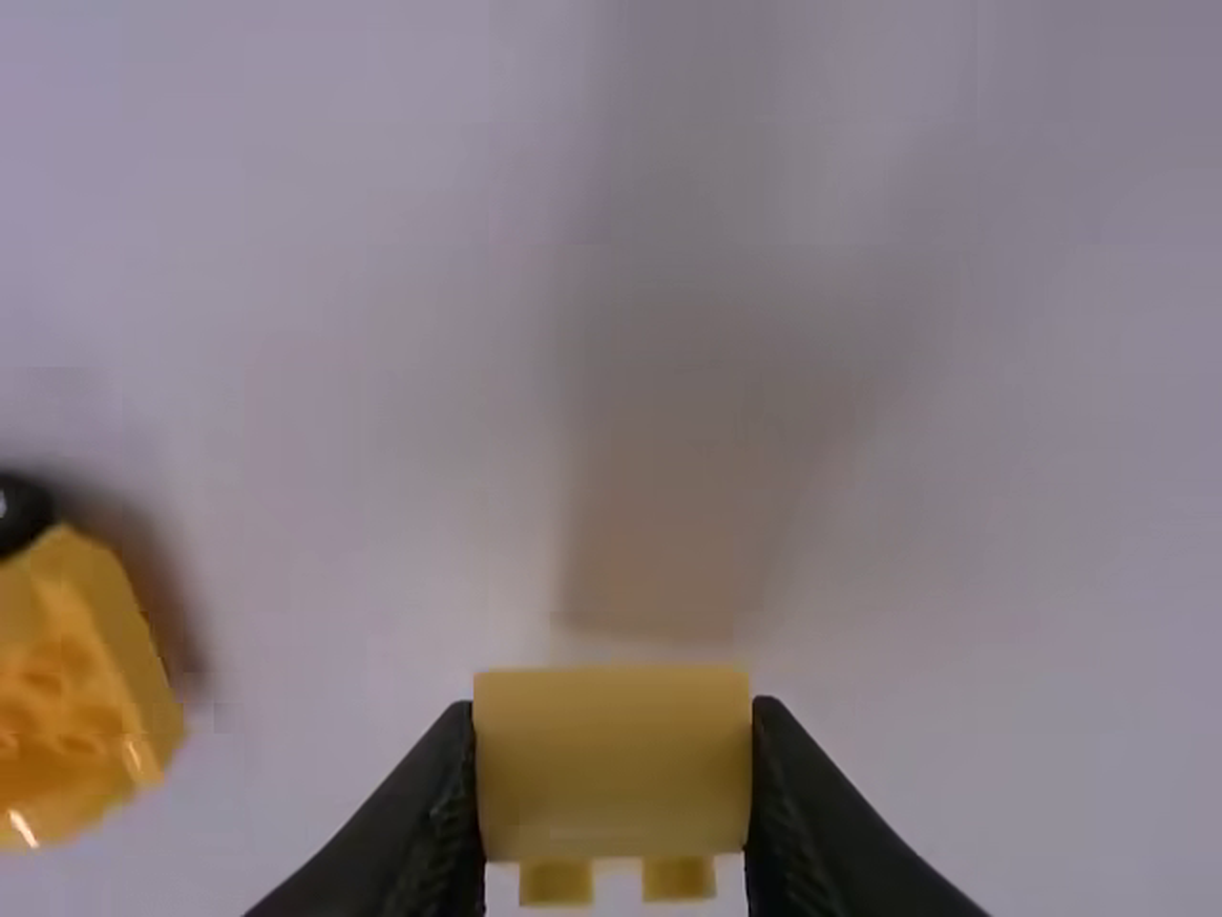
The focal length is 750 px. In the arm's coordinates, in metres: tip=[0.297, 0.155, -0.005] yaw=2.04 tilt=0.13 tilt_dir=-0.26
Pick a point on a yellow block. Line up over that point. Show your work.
Yellow block: at (611, 755)
Spot straight below the gripper: (618, 742)
Gap right in the image: about 0.000 m
Gap up in the image: about 0.008 m
Image right, in the arm's axes = (cos(yaw), sin(yaw)) = (cos(2.04), sin(2.04)) = (-0.452, 0.892)
Image up, in the arm's axes = (-sin(yaw), cos(yaw)) = (-0.892, -0.452)
Move = gap right * image right + gap up * image up = 0.000 * (-0.452, 0.892) + 0.008 * (-0.892, -0.452) = (-0.007, -0.004) m
Target = tip + move = (0.297, 0.155) + (-0.007, -0.004) = (0.290, 0.151) m
Length of the move = sqrt((-0.007)^2 + (-0.004)^2) = 0.008 m
Lined up before moving (within 0.02 m)? 0.008 < 0.02, so yes
